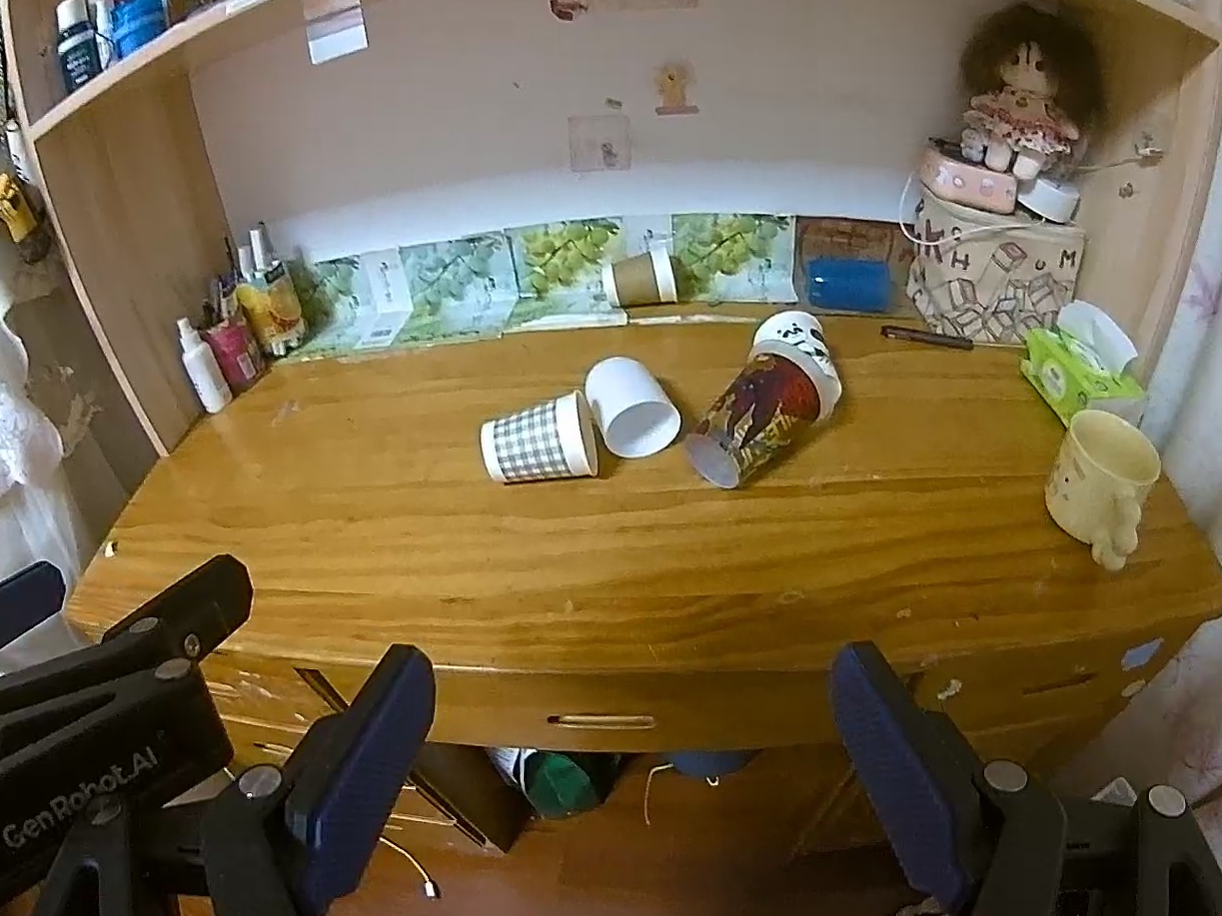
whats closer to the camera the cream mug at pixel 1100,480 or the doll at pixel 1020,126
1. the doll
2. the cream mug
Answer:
2.
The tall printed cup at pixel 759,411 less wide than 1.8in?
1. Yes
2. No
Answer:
2.
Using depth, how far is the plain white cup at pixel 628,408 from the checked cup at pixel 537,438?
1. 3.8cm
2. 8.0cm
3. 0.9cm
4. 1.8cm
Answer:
2.
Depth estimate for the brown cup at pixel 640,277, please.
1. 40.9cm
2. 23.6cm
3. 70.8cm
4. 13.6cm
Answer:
3.
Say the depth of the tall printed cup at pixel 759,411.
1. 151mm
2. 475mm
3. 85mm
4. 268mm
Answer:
2.
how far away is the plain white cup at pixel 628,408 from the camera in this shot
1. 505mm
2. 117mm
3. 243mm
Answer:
1.
